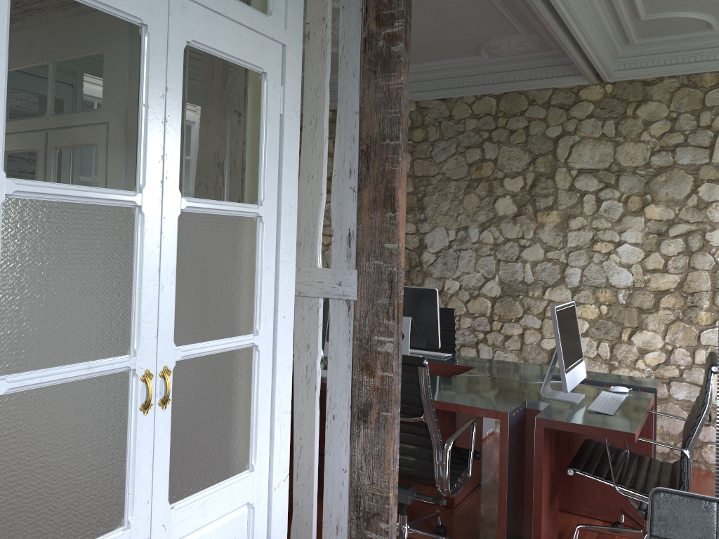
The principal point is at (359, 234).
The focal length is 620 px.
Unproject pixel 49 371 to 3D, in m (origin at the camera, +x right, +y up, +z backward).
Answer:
(-0.72, -0.32, -1.44)

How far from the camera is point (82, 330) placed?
1.52m

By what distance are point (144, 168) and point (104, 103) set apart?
19 cm

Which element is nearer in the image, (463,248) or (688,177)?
(688,177)

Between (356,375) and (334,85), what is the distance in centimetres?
390

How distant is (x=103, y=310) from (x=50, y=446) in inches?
13.2

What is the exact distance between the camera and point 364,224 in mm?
2418

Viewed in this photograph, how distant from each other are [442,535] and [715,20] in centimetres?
352

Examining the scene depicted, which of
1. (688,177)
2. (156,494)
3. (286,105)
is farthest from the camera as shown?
(688,177)

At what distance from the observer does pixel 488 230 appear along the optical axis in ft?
16.8

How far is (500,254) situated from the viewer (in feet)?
16.7

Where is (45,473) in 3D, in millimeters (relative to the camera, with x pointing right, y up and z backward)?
(-728, -553, -1441)

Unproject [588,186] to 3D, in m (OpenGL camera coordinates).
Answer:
(1.75, 0.37, -4.75)

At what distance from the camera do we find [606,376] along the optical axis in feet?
12.4

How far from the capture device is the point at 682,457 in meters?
2.69

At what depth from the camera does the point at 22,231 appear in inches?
54.5

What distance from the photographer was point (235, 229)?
6.53ft

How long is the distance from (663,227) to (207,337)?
147 inches

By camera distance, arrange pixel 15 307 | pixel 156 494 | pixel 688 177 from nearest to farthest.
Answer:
pixel 15 307, pixel 156 494, pixel 688 177

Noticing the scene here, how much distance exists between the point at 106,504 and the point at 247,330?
0.66 m

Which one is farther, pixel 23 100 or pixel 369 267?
pixel 369 267

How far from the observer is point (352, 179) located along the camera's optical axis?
246cm

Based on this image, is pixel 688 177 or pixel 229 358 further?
pixel 688 177
